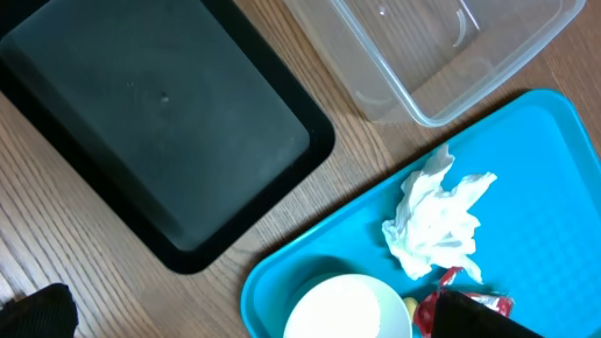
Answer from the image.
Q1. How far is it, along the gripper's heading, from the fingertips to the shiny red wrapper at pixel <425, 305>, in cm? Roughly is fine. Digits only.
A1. 21

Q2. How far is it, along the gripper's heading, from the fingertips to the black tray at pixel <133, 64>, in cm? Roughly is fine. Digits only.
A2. 28

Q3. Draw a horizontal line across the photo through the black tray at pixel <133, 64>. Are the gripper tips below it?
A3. yes

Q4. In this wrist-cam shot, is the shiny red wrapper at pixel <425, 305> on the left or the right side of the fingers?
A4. right

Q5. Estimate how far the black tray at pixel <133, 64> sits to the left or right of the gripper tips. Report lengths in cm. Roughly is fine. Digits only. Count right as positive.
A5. -11

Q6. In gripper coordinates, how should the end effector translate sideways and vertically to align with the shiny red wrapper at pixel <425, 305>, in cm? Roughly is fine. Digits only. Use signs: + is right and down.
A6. [17, 22]

